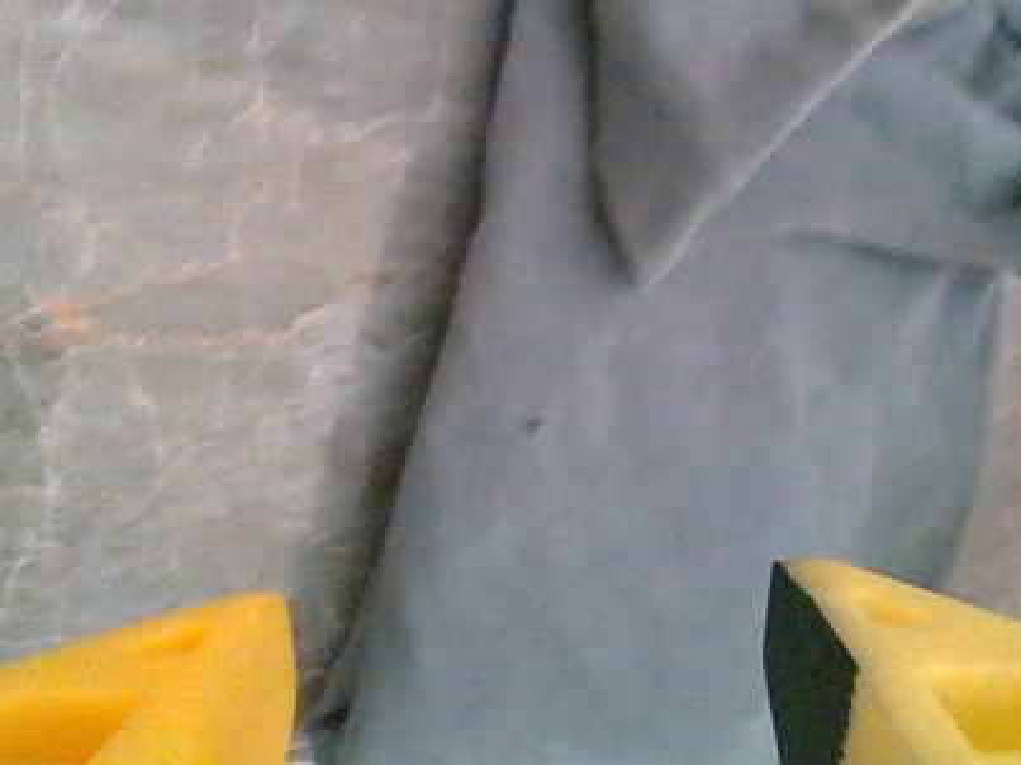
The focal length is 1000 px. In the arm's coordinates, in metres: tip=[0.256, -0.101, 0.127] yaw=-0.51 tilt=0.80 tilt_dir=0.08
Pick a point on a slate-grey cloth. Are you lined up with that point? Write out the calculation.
Slate-grey cloth: at (789, 115)
Where the gripper would land if lowered straight down: (117, 416)
Offset right in the picture ~ 0.120 m
Offset up in the picture ~ 0.057 m
Picture right, in the arm's axes = (cos(yaw), sin(yaw)) = (cos(-0.51), sin(-0.51)) = (0.873, -0.488)
Picture up, in the arm's axes = (-sin(yaw), cos(yaw)) = (0.488, 0.873)
Move = offset right * picture right + offset up * picture up = 0.120 * (0.873, -0.488) + 0.057 * (0.488, 0.873) = (0.133, -0.009) m
Goal = tip + move = (0.256, -0.101) + (0.133, -0.009) = (0.389, -0.110) m
Distance to move = sqrt(0.133**2 + (-0.009)**2) = 0.133 m
Lined up (within 0.02 m)? 0.133 >= 0.02, so no
